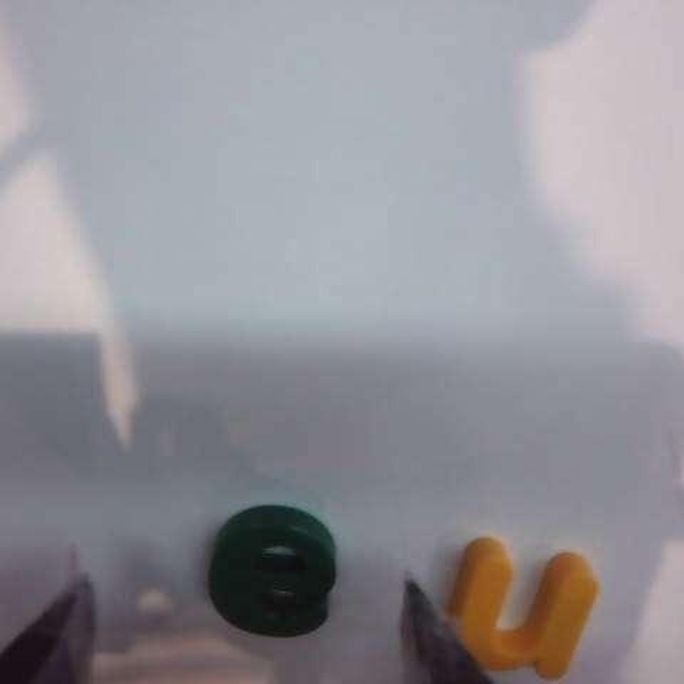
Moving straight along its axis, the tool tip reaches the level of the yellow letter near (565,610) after 1 cm.
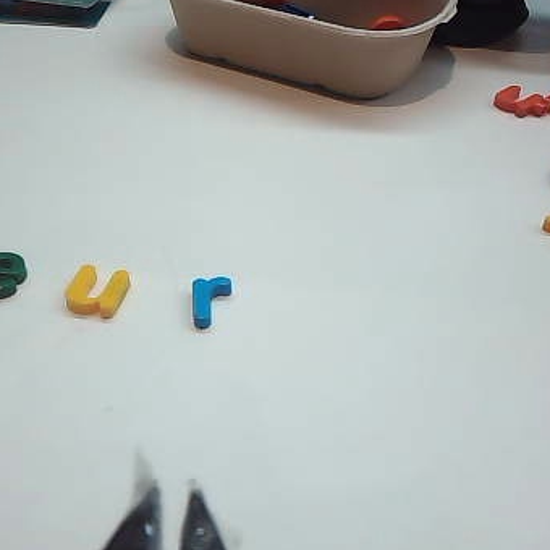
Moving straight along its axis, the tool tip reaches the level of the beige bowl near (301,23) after 35 cm.
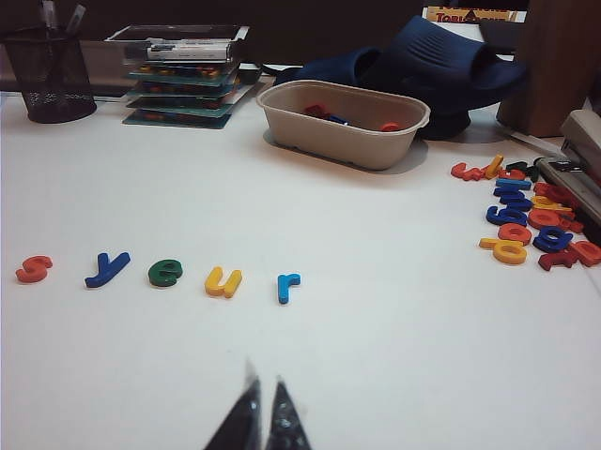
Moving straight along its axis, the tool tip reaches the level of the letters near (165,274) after 18 cm.
